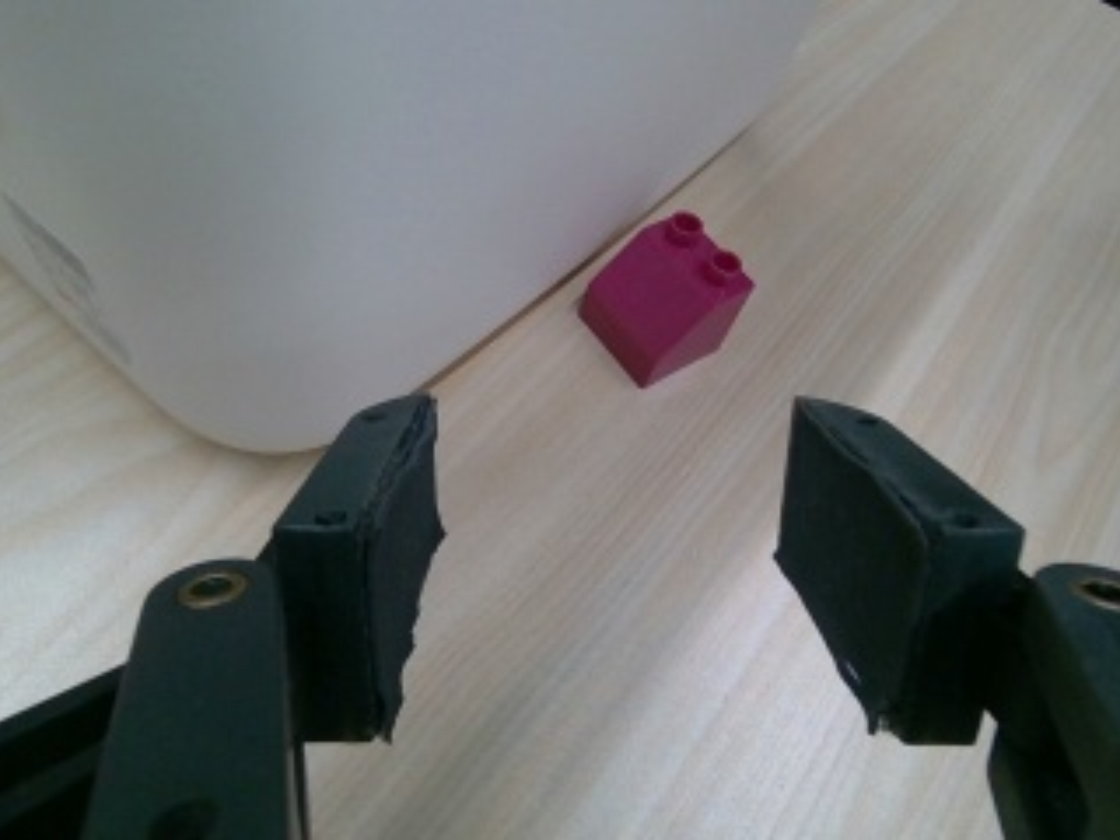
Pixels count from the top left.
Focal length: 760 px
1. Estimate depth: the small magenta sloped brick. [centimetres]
20.7 cm.
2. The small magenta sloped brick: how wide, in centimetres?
4.0 cm.
